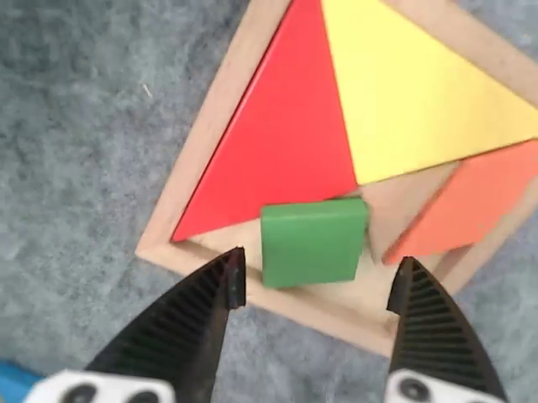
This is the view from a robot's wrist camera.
Query: Is the green square narrow enough for fingers limited to a 6 cm opening? Return a boolean.
Result: true
Query: To get to the green square, must the yellow triangle at (412,92) move right or left in the picture?
Result: left
Query: If the yellow triangle at (412,92) were picked up and set down at the red triangle at (277,159), which way would it have moved across the image: left or right?
Result: left
Query: Is the red triangle at (277,159) down or up from the green square, going by the image?
Result: up
